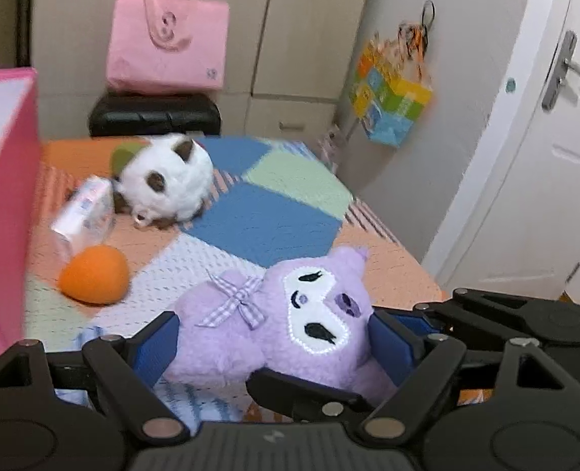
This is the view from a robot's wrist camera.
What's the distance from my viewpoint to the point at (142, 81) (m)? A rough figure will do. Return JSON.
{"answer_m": 0.86}
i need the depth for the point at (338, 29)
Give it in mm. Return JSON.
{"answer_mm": 1141}
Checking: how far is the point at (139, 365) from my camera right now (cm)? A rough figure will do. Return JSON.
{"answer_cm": 10}
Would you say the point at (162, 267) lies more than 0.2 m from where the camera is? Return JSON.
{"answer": true}
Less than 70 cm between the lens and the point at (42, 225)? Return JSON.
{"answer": true}
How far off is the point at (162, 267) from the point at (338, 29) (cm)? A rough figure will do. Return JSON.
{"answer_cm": 115}
